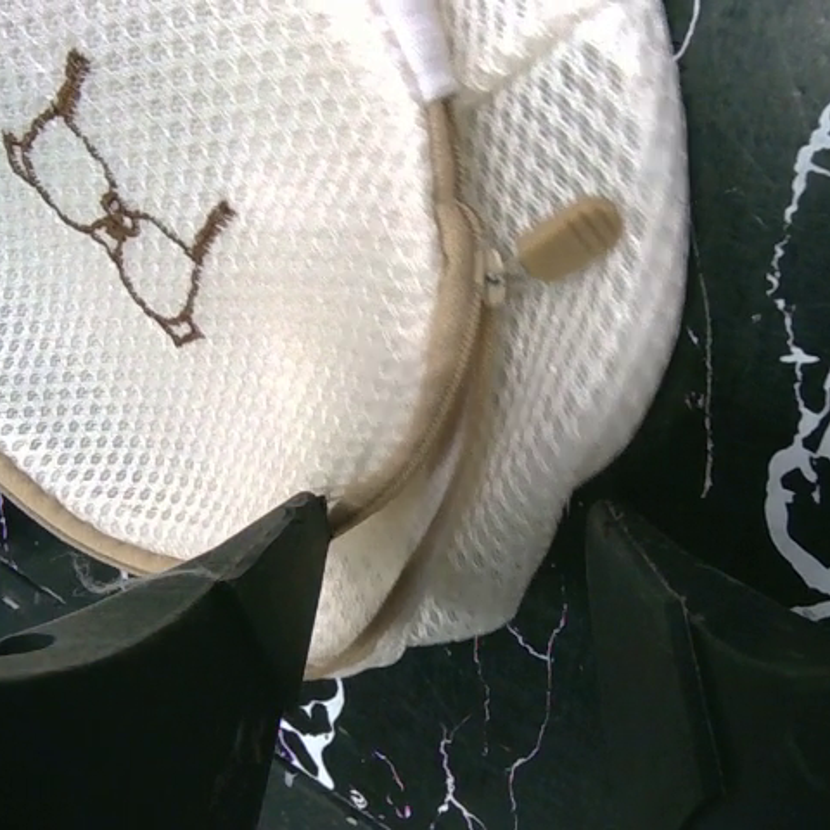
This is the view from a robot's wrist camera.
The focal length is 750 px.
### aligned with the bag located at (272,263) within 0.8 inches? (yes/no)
No

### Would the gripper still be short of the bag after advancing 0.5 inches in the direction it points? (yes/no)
Yes

